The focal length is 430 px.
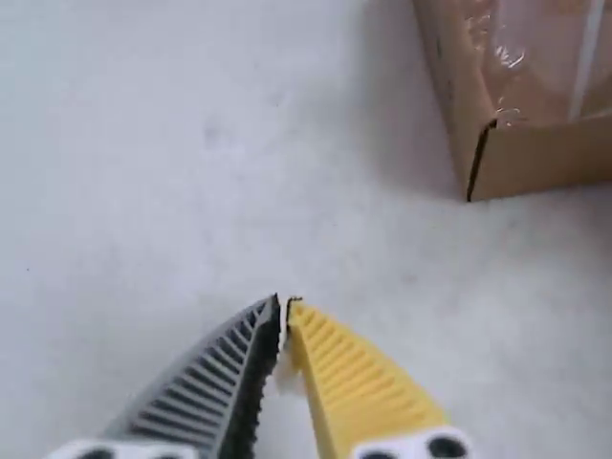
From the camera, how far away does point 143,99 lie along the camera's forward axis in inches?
9.50

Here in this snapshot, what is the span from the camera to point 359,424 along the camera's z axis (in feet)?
0.279

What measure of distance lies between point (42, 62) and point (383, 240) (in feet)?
0.820

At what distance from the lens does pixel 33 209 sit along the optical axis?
0.745 ft

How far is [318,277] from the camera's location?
0.176 m

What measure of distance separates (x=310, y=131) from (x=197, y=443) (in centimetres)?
15.5

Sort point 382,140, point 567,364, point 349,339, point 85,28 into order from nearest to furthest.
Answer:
1. point 349,339
2. point 567,364
3. point 382,140
4. point 85,28

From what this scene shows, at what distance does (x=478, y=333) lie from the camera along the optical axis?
0.508ft

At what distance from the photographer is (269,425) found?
0.159m

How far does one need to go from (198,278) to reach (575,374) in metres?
0.147

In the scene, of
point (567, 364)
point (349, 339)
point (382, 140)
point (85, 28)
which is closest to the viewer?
point (349, 339)

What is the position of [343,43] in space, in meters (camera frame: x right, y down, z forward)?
(0.019, -0.097, 0.224)

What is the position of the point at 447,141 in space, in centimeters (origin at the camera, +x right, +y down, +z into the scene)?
(6.1, -3.9, 18.8)

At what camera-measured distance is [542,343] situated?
0.493ft

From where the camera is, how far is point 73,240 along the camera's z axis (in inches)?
8.38

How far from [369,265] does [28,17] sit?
30.3 cm

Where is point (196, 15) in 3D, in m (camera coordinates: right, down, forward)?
(-0.067, -0.129, 0.260)

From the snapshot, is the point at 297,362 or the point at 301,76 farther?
the point at 301,76

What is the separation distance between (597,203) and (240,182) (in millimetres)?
148

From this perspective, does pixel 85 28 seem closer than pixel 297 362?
No

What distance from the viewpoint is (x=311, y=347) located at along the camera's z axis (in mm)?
111

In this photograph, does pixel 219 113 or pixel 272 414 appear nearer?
pixel 272 414

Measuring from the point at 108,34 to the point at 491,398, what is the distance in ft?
0.947
